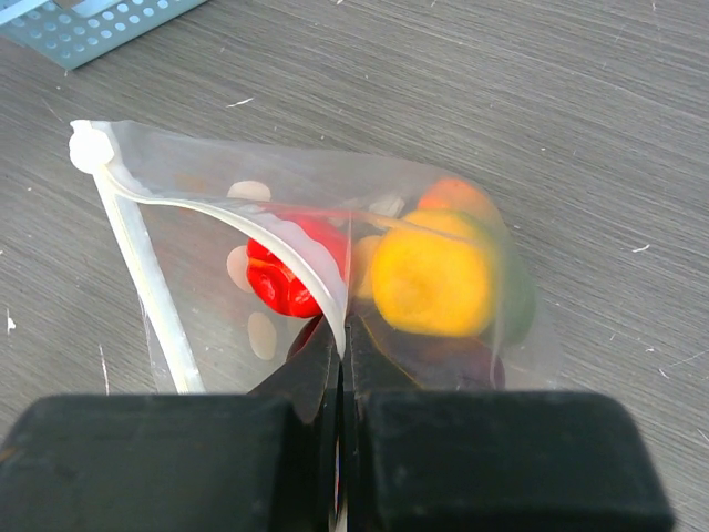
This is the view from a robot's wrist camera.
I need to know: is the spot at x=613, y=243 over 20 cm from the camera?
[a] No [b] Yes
b
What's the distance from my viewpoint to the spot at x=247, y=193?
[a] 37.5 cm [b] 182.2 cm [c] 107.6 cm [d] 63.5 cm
a
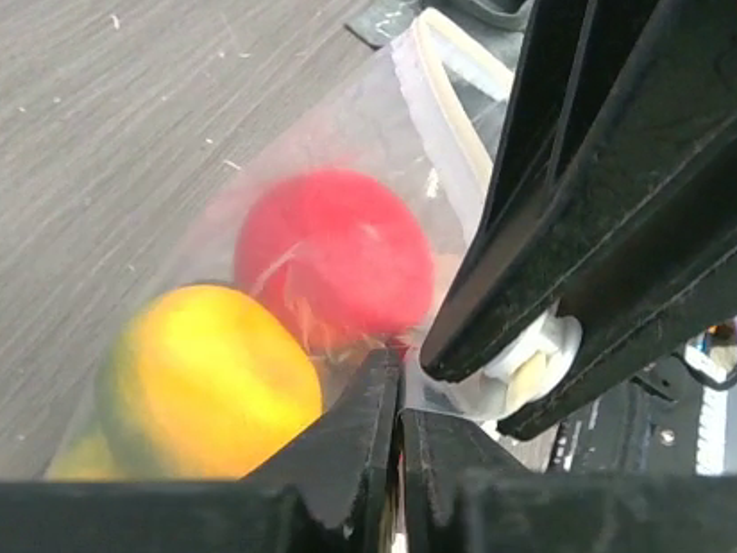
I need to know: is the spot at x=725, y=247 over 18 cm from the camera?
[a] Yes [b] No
b
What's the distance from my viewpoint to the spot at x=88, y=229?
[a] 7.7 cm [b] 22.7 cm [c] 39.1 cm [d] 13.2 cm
c
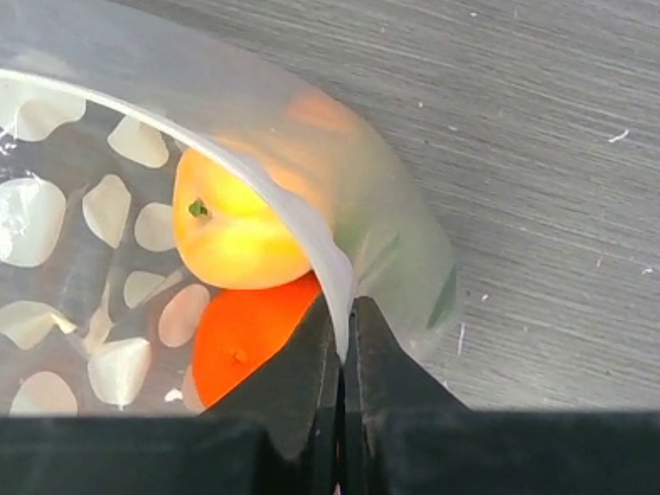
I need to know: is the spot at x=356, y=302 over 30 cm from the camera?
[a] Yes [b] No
b
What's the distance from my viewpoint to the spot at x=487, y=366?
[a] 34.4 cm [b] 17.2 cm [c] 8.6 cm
a
